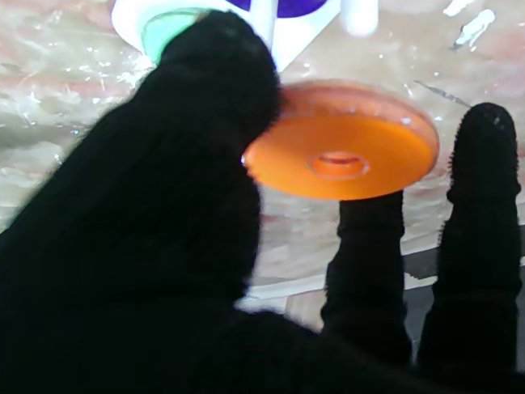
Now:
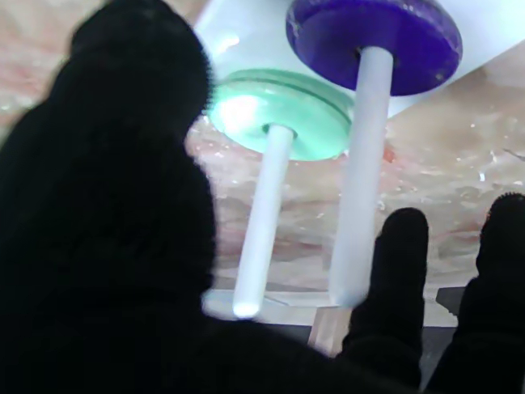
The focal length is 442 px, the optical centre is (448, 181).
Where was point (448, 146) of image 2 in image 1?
[365, 81]
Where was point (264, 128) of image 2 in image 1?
hidden
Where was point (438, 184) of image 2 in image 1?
hidden
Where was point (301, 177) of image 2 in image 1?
hidden
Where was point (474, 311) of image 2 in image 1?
moved
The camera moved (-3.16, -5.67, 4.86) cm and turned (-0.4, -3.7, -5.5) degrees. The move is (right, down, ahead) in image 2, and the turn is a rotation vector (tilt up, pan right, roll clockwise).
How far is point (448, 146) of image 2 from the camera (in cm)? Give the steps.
In image 1: (365, 81)
Lens distortion: small
Corrected for the turn = (365, 81) rotated by (0.4, 3.7, 5.5) degrees = (404, 73)
Disparity in y = 73 - 146 = -73 px
Pixels from centre = 73 - 181 = -108 px
Depth = (focal length * move down - pixels from centre * move ahead) / disparity = (442 * (-5.67) - (-108) * 4.86) / (-73) = (-2506.14 - (-524.88)) / (-73) = -1981.26 / (-73) = 27.1 cm
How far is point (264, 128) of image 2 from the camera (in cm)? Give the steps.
In image 1: hidden, so can't triangulate
Estimated depth ~ 19.3 cm
